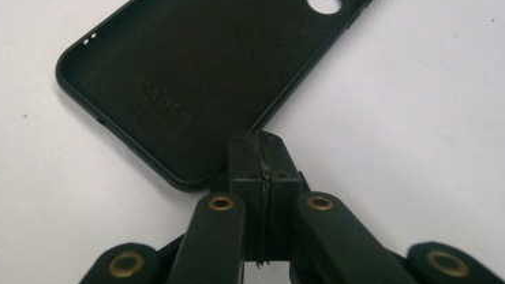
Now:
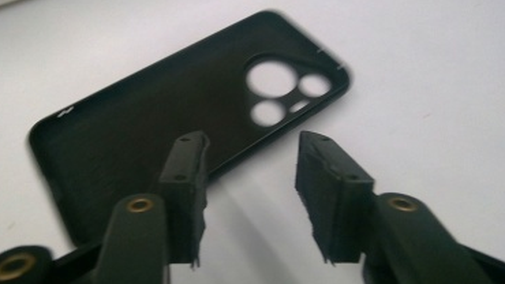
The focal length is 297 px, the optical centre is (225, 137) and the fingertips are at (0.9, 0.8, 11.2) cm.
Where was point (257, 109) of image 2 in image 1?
out of view
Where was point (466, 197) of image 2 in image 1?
out of view
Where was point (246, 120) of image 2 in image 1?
[306, 11]
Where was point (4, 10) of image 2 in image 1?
out of view
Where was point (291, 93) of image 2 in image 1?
out of view
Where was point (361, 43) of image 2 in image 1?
out of view
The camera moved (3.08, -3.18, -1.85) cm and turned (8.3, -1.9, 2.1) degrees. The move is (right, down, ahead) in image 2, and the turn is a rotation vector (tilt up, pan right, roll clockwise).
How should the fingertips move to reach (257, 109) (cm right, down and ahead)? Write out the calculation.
Match in image 1: out of view, so can't triangulate
Depth ~ 17.4 cm
Right of the camera = (x - centre x) * depth / focal length = (257 - 225) * 17.4 / 297 = 1.9 cm
Down from the camera = (y - centre y) * depth / focal length = (109 - 137) * 17.4 / 297 = -1.6 cm
From the fingertips = (right, down, depth) - fingertips = (1.9, -1.6, 17.4) - (0.9, 0.8, 11.2) = (1.0, -2.4, 6.2) cm
Would the fingertips close on that exact spot? no
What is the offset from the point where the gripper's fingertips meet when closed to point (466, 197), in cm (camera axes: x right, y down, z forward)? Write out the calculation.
Match in image 1: out of view, so can't triangulate
Depth ~ 15.1 cm
Right of the camera ~ 12.4 cm
Down from the camera ~ 3.1 cm
From the fingertips = (right, down, depth) - fingertips = (12.4, 3.1, 15.1) - (0.9, 0.8, 11.2) = (11.5, 2.3, 3.9) cm
Would the fingertips close on that exact spot? no
